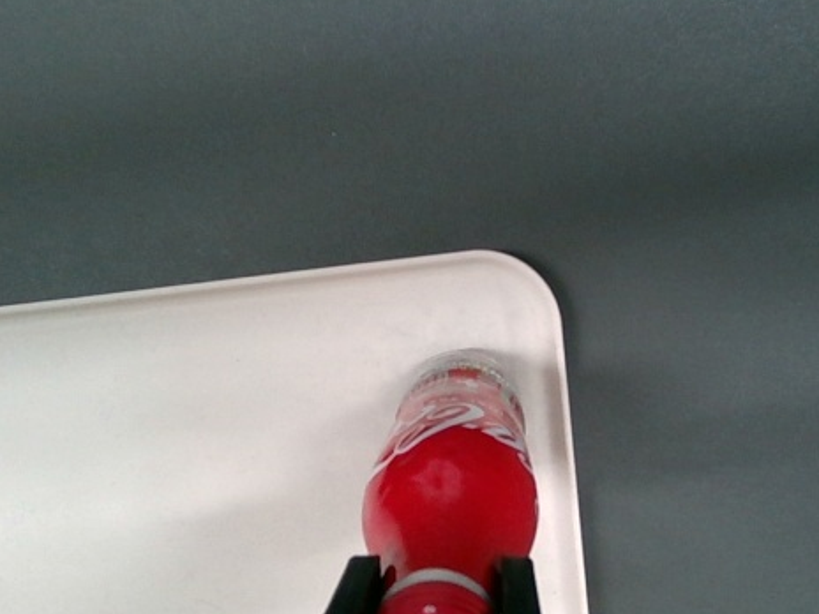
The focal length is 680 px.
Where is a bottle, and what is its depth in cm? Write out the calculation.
Location: (452, 489)
Endpoints: (369, 551), (526, 552)
Size in pixels = √((526 - 369)² + (552 - 551)²) = 157 px
True size ≈ 3.8 cm
Distance from the camera = focal length × true size / size in pixels = 680 × 3.8 / 157 = 16.5 cm
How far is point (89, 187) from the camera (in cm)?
29.2
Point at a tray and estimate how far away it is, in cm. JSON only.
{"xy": [135, 468], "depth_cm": 31.0}
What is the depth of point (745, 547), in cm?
31.1
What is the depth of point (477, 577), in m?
0.143
